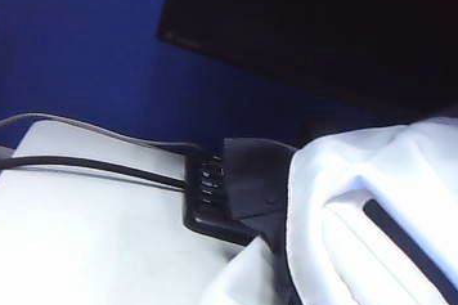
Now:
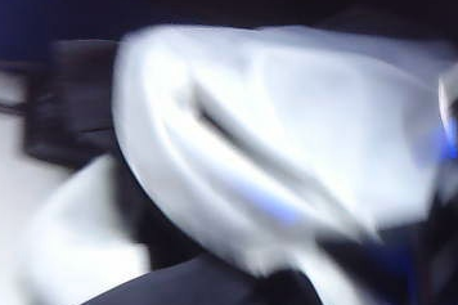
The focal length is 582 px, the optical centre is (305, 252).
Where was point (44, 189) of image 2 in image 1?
[203, 260]
